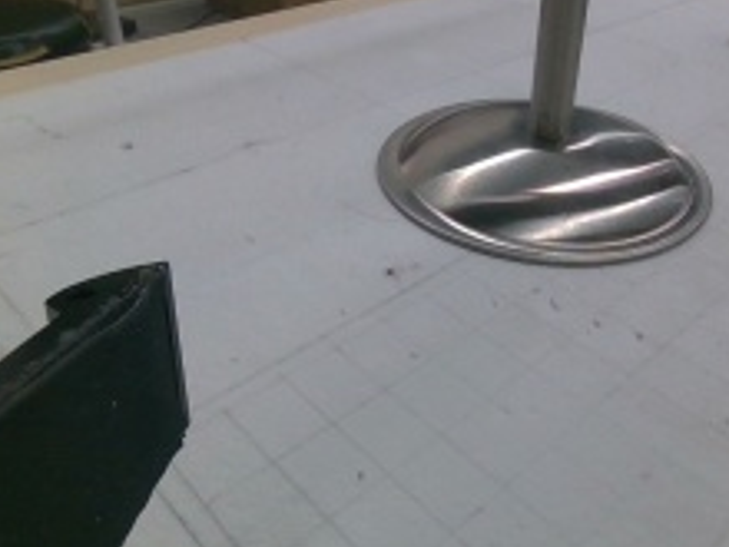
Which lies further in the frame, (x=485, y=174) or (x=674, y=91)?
(x=674, y=91)

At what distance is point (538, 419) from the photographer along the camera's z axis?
0.207 metres

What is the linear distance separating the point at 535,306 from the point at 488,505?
8.7cm

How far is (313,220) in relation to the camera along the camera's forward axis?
299 millimetres

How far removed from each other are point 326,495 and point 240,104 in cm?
26.5

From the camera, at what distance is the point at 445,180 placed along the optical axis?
12.28 inches

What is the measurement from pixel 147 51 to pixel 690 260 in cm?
35.0

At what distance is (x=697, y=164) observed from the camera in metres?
0.332

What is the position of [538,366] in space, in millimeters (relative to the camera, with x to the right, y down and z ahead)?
(56, 30, 225)

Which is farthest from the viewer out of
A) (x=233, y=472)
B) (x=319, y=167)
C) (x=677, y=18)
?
(x=677, y=18)

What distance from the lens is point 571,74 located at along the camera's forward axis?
32.0 cm

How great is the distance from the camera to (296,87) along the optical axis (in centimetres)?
41.9

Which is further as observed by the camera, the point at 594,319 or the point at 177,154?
the point at 177,154

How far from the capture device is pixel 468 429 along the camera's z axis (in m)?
0.204

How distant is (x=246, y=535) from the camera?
17.8 centimetres

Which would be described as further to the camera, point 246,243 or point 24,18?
point 24,18

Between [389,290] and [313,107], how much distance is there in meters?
0.171

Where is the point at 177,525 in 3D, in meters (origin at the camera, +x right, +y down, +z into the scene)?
(-0.044, 0.061, 0.181)

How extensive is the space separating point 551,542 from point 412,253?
131 millimetres

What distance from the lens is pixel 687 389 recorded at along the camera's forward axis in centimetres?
21.4

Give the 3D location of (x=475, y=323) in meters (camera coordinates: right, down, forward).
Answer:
(0.038, 0.017, 0.243)

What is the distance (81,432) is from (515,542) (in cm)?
13.0

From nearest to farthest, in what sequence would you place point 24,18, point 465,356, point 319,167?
point 465,356 → point 319,167 → point 24,18
